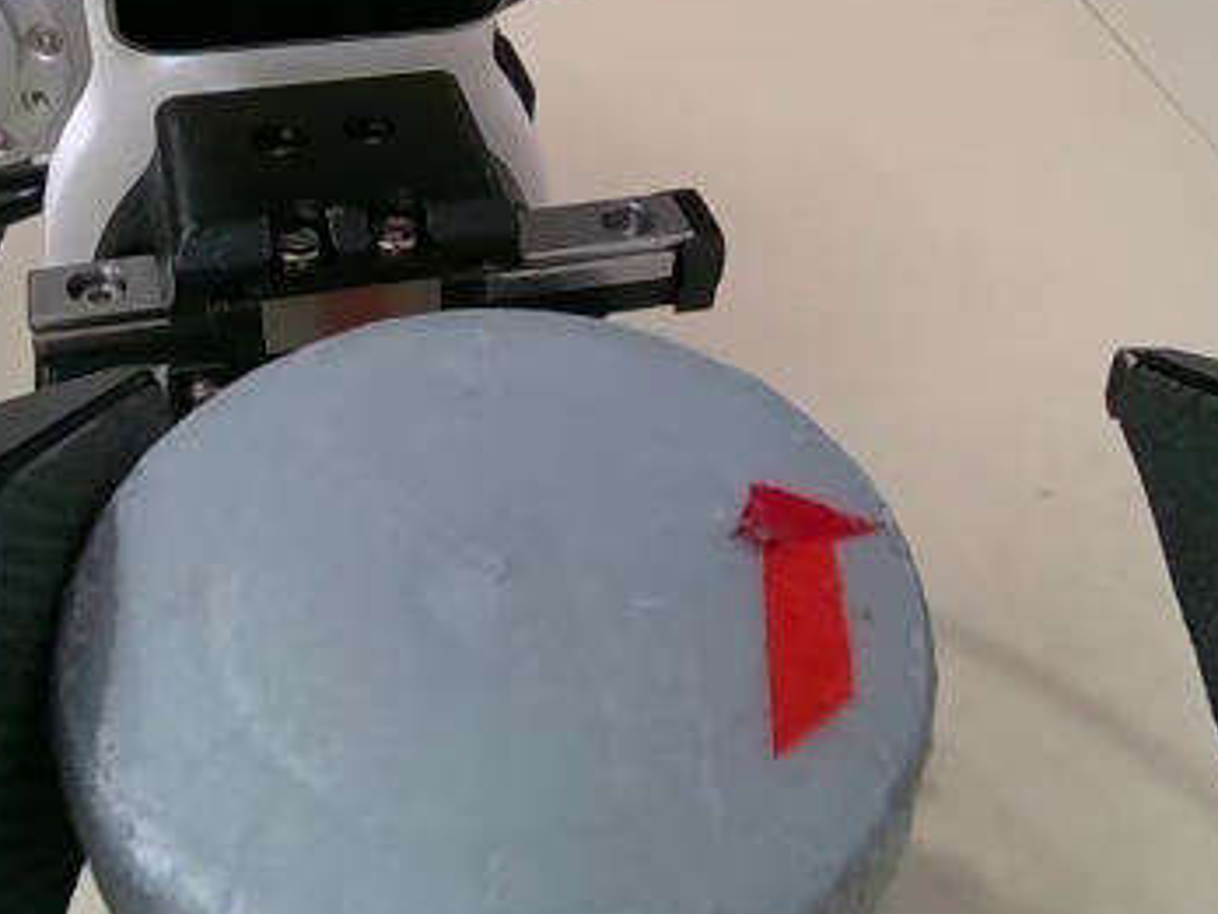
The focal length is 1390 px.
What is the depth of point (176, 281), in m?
0.132
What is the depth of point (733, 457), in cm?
8.0
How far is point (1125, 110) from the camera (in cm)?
46.0
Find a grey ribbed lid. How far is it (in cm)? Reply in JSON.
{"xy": [495, 670], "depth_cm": 6.9}
